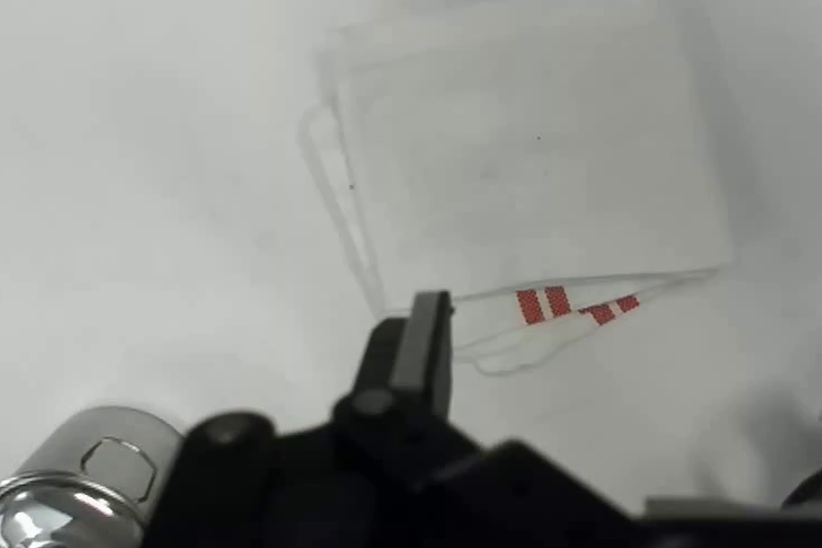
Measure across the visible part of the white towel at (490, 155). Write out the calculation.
Real size ≈ 17.1 cm
Endpoints: (353, 182), (701, 115)
Apparent size = √((701 - 353)² + (182 - 115)²) = 354 px
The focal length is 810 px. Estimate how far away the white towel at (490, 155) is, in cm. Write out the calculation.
Depth = focal length × real size / apparent size = 810 × 17.1 / 354 = 39.1 cm
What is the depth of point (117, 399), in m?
0.45
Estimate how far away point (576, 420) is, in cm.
44.3
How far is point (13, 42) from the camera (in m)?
0.39
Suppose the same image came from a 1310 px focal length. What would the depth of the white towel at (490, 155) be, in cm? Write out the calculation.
Depth = focal length × real size / apparent size = 1310 × 17.1 / 354 = 63.3 cm
